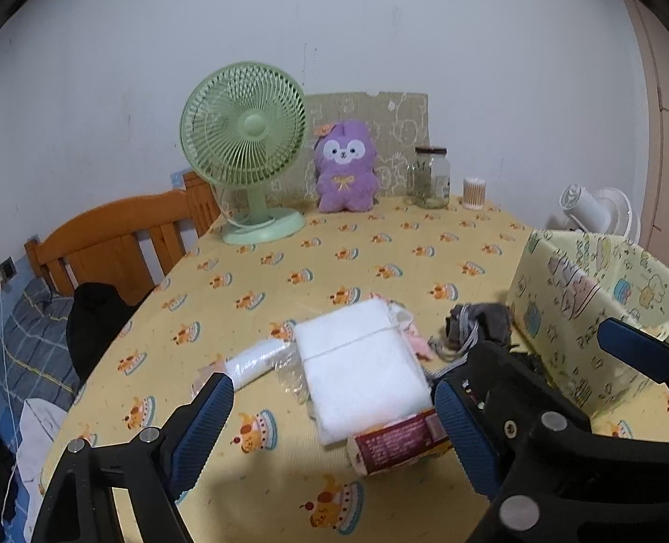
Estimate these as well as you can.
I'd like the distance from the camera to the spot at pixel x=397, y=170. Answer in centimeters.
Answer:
Approximately 69.4cm
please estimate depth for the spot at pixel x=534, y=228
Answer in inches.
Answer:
Approximately 30.0in
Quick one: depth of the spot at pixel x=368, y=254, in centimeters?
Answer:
Approximately 43.0cm
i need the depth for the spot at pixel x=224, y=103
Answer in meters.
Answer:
Approximately 0.359m
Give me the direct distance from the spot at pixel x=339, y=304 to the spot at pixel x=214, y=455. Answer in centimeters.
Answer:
Approximately 20.6cm
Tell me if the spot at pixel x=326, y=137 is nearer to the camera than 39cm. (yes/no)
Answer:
No
